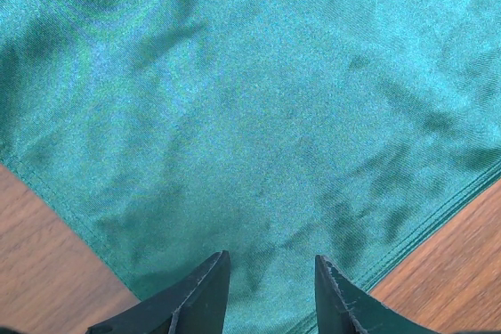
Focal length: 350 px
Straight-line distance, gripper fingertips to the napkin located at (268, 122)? Roughly 81mm.
